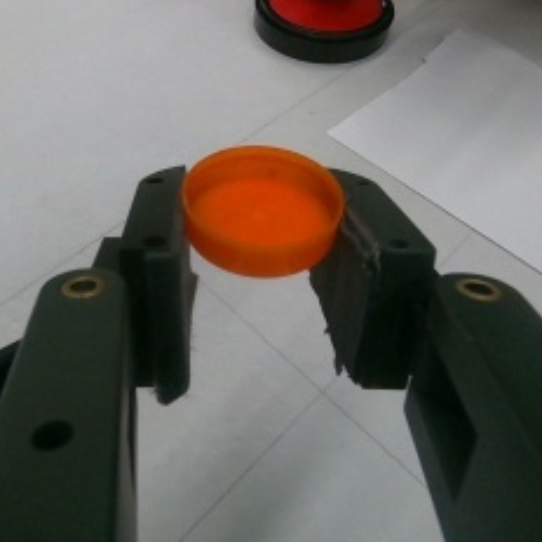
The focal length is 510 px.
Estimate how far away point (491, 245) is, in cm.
18.5
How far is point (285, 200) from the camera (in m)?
0.107
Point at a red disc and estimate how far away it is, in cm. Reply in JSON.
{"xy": [343, 10], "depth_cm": 24.9}
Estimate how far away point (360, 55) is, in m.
0.244
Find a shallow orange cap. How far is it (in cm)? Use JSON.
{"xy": [263, 200], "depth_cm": 10.7}
